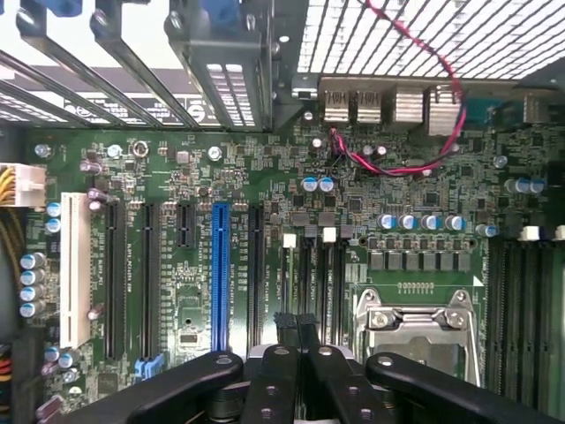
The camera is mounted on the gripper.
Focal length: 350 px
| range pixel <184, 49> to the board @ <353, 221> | 0.138 m |
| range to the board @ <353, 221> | 0.207 m |
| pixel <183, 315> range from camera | 0.205 m |
